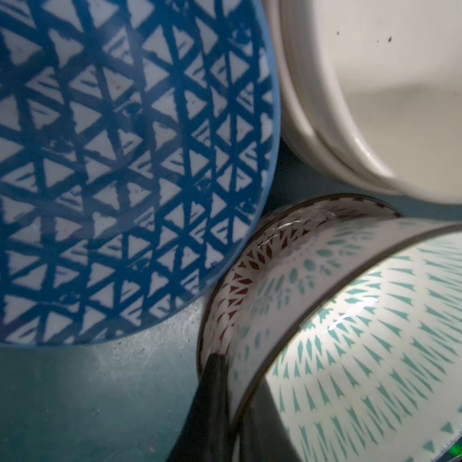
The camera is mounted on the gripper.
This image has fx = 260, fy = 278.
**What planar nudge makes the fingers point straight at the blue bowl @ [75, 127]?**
You point straight at the blue bowl @ [75, 127] after moving 6.1 centimetres left and 7.4 centimetres up.

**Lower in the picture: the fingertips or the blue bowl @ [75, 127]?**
In the picture, the fingertips appear lower than the blue bowl @ [75, 127].

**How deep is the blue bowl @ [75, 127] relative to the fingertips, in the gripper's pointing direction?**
Depth-wise, along the approach, the blue bowl @ [75, 127] lies in front of the fingers by 4.1 centimetres.

